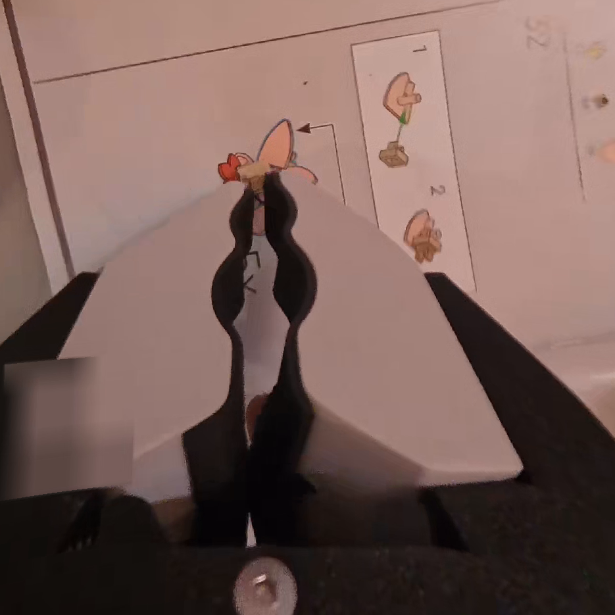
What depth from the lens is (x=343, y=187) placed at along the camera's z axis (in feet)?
0.489

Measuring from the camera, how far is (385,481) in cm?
6.9

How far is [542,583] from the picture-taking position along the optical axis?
0.199ft

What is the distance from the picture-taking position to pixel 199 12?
131 mm

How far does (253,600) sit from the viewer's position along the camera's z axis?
0.184ft

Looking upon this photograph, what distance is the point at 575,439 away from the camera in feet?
0.242

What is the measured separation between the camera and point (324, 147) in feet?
0.475

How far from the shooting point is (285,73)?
138mm

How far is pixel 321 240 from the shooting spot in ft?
0.338
